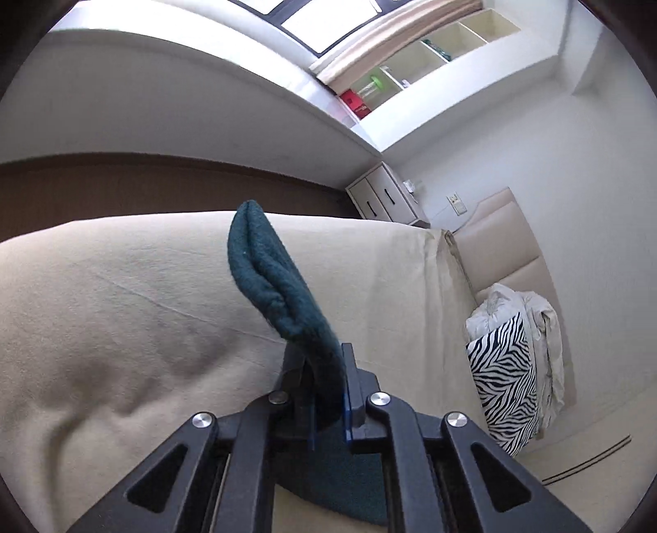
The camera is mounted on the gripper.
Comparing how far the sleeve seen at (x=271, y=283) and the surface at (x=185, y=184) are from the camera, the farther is the surface at (x=185, y=184).
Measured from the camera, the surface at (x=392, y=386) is 0.28 metres away.
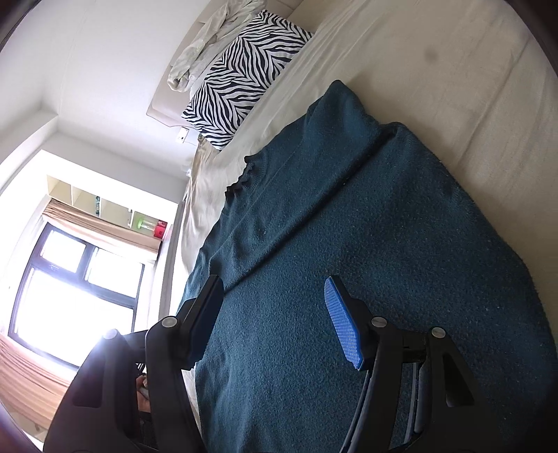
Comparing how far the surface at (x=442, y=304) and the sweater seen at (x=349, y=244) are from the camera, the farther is the sweater seen at (x=349, y=244).
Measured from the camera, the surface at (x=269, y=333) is 0.23 metres away.
